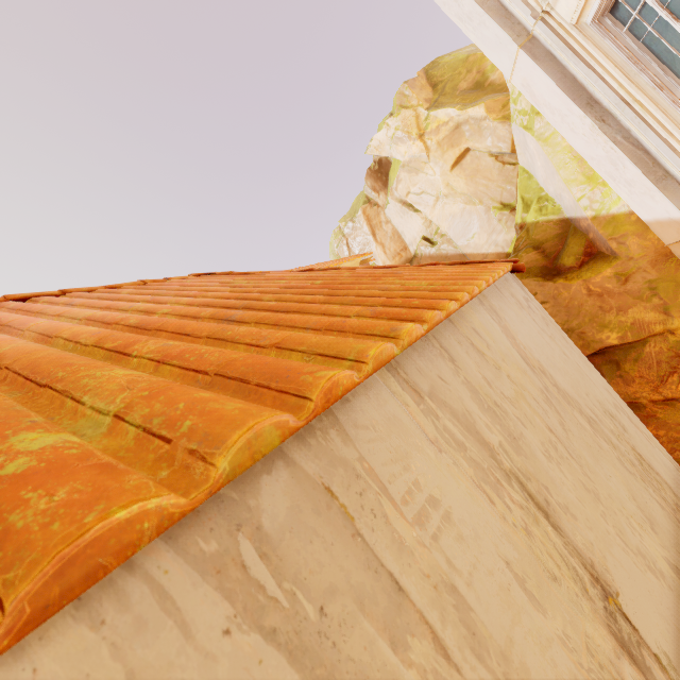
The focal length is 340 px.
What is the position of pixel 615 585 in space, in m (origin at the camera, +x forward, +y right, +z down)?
(1.27, 1.03, 0.92)

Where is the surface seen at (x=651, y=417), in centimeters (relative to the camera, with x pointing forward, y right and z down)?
(791, 726, 179)

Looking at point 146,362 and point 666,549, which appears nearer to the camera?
point 146,362

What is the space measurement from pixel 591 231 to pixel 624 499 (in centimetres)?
858

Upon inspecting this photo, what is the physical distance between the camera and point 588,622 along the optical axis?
41.0 inches

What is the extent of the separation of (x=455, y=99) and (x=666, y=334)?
40.0 ft

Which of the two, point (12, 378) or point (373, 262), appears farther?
point (373, 262)

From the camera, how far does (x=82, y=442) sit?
64cm

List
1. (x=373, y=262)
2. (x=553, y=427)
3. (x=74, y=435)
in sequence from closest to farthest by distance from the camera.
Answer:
(x=74, y=435) → (x=553, y=427) → (x=373, y=262)

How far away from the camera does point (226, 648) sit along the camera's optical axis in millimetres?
486

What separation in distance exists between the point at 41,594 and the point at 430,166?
1739 cm

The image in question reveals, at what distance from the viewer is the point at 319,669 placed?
0.54 meters

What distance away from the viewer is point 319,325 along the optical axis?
1415mm

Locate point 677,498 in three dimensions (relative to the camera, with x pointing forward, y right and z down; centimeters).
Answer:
(258, 256, 120)

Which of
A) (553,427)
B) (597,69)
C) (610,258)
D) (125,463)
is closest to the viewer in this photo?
(125,463)

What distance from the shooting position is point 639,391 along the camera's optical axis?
8.02 m

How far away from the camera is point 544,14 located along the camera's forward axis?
491 centimetres

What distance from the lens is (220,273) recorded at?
466 cm

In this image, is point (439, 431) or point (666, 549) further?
point (666, 549)

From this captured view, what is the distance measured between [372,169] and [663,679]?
21733 millimetres

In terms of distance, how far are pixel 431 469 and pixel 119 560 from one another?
0.79 meters

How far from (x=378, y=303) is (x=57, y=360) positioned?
137cm

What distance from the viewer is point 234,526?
581mm
